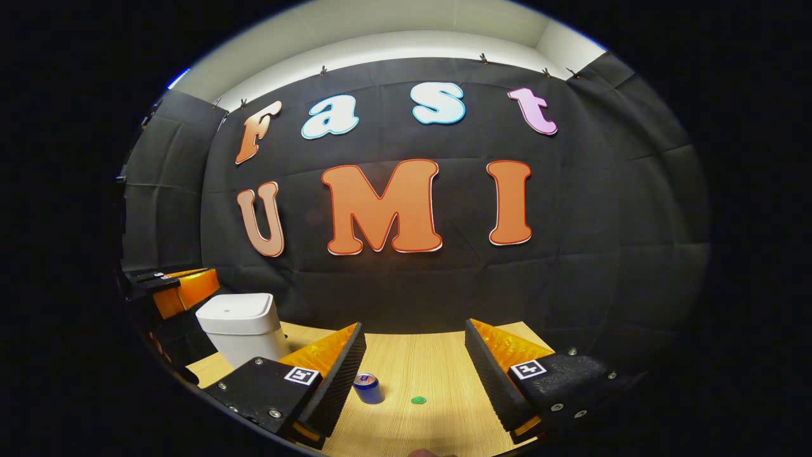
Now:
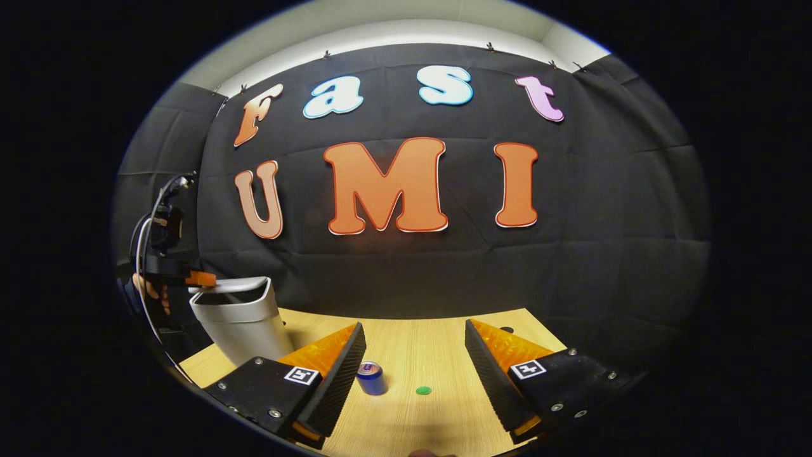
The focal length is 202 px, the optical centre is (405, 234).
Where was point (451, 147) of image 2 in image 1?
[444, 168]
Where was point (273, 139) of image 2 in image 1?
[273, 158]
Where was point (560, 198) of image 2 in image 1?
[554, 213]
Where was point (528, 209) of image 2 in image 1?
[521, 226]
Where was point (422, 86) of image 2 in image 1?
[416, 105]
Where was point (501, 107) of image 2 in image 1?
[493, 123]
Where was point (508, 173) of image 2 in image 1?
[501, 192]
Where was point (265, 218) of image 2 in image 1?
[267, 237]
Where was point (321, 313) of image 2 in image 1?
[322, 327]
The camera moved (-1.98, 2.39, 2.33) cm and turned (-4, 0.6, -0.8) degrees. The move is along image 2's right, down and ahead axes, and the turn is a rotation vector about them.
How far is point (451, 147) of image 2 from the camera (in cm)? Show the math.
Same point in image 1: (444, 168)
Lens distortion: too large to triangulate
Depth ~ 53.1 cm
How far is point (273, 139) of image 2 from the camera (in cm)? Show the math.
Same point in image 1: (273, 158)
Lens distortion: too large to triangulate
Depth ~ 55.0 cm
